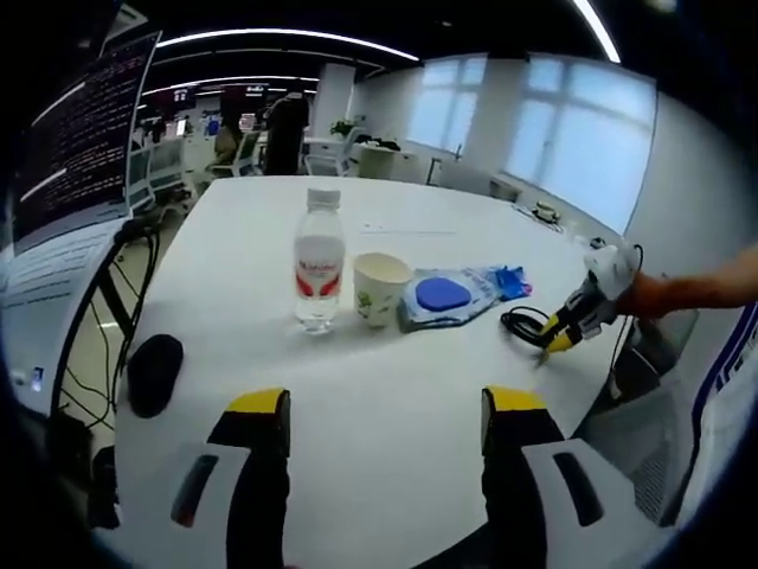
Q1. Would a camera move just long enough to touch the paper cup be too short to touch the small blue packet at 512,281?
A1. yes

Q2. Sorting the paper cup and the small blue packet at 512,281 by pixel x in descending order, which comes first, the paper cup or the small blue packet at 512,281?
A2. the small blue packet

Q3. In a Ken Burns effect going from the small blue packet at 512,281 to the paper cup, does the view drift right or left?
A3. left

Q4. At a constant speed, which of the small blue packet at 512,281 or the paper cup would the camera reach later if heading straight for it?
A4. the small blue packet

